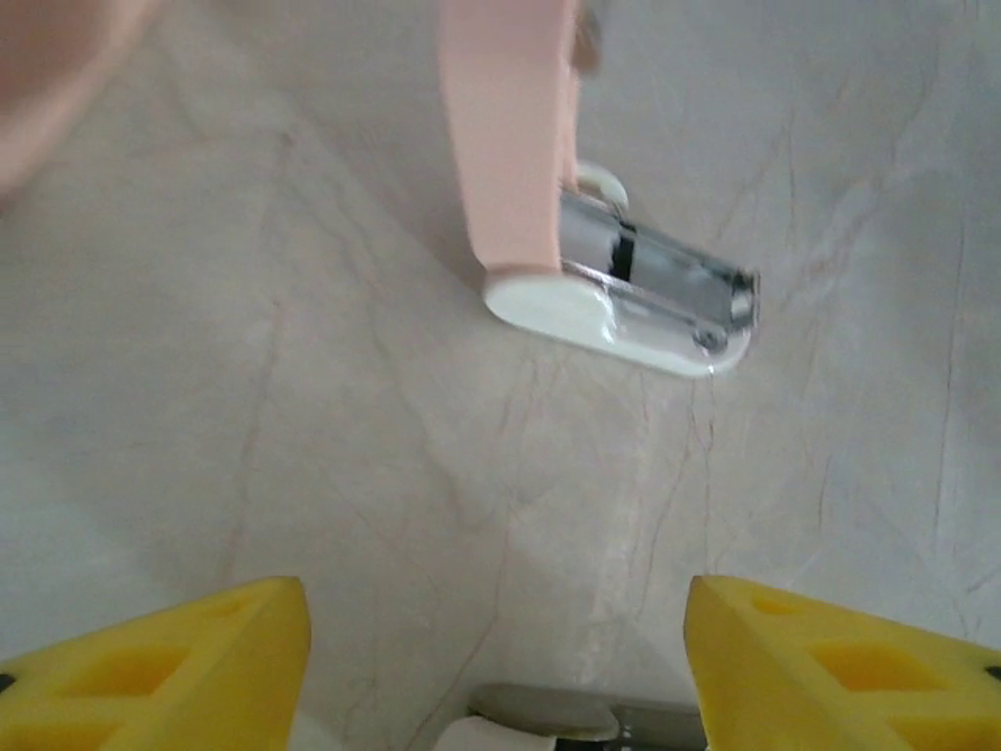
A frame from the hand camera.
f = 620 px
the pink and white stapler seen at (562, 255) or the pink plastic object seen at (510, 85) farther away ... pink and white stapler
